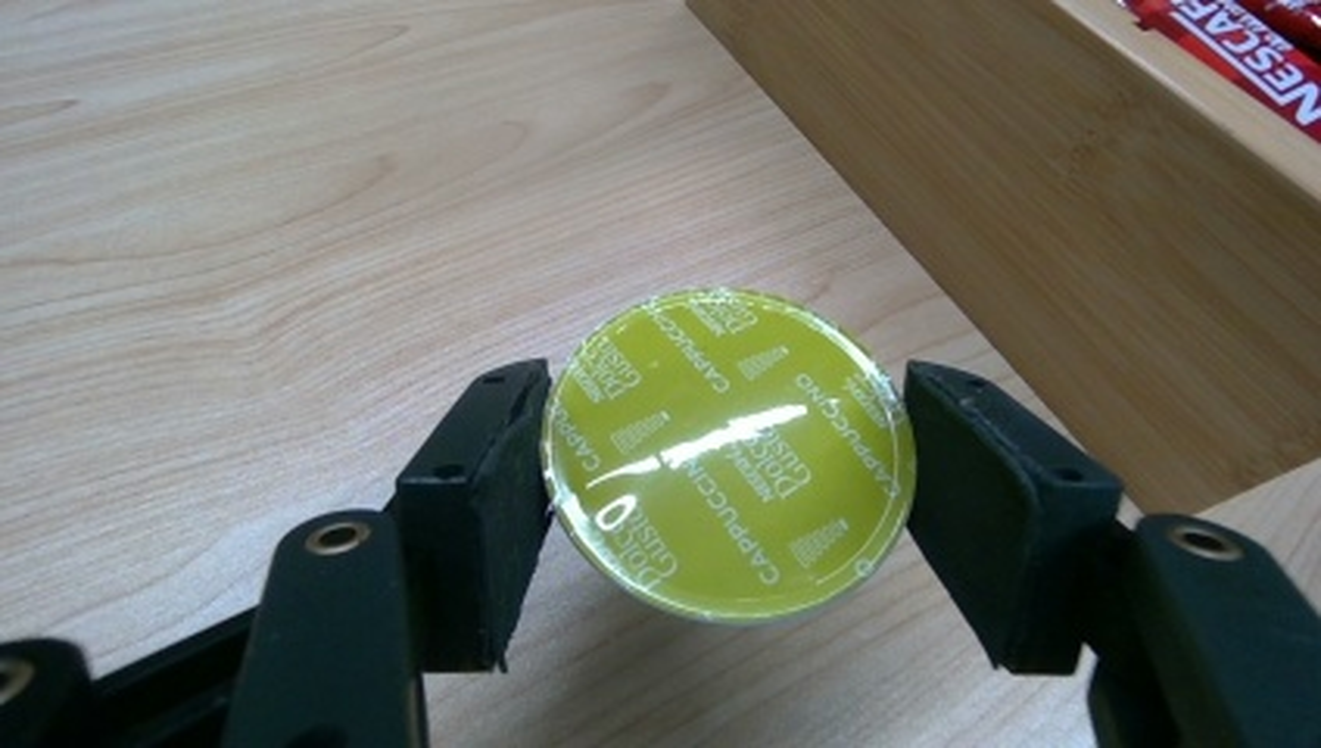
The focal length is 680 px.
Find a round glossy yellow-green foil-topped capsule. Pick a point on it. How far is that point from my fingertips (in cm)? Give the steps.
Where the fingertips would meet: pixel (722, 412), depth: about 11.2 cm
Round glossy yellow-green foil-topped capsule: pixel (730, 459), depth: about 8.1 cm
Forward = object depth - fingertip depth = 8.1 - 11.2 = -3.1 cm
Right of the fingertips: about -0.2 cm
Down from the fingertips: about 0.4 cm
Distance = sqrt(forward^2 + right^2 + down^2) = sqrt((-3.1)^2 + (-0.2)^2 + 0.4^2) = 3.1 cm
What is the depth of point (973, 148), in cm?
16.2
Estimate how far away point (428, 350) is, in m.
0.165
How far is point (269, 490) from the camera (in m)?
0.143
